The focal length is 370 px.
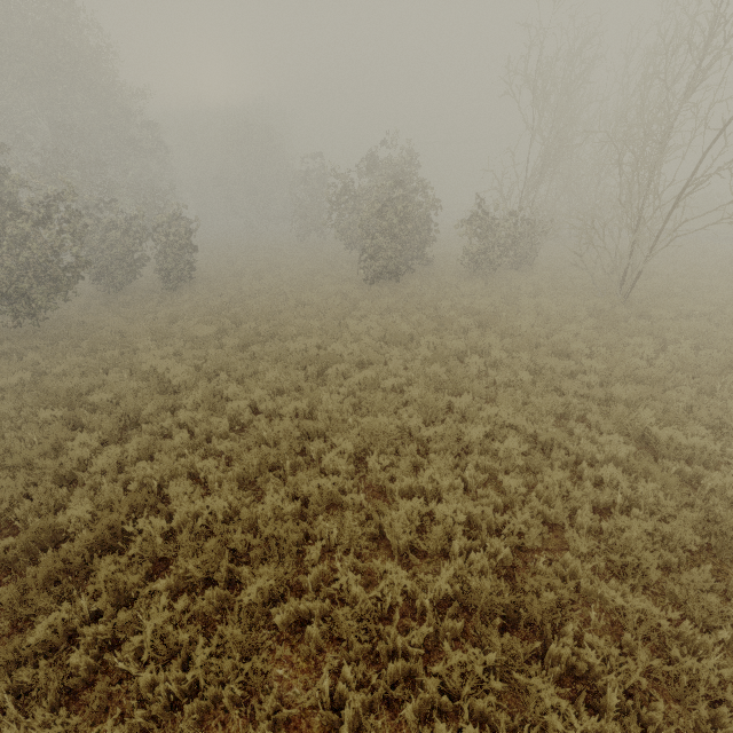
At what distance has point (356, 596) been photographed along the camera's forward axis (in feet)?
15.1

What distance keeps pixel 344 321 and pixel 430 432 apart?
7583 mm

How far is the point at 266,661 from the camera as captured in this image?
4219mm

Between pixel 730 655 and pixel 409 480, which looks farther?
pixel 409 480

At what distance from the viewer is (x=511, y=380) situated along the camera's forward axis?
9148mm

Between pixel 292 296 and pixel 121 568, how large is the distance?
14.1 meters

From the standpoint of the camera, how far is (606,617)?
14.6 ft

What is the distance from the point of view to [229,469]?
702cm

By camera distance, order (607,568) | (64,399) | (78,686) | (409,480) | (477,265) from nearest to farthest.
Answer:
(78,686) → (607,568) → (409,480) → (64,399) → (477,265)

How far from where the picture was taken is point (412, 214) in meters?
19.4

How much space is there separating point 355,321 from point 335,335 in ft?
3.77

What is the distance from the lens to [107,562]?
4.84 meters

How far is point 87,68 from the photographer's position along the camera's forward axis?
2270cm

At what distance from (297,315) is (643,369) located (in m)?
11.8

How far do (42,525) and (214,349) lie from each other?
257 inches

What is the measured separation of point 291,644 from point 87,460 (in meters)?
5.96

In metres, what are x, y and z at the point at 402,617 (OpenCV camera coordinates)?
(0.45, 3.13, 4.57)

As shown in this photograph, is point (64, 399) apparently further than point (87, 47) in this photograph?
No

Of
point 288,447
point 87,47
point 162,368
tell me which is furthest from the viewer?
point 87,47

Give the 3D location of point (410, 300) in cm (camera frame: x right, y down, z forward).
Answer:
(195, -291, 1619)

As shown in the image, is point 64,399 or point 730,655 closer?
point 730,655

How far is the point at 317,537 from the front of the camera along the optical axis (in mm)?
5227

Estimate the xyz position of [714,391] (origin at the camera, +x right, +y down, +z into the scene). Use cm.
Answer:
(812, 58, 856)
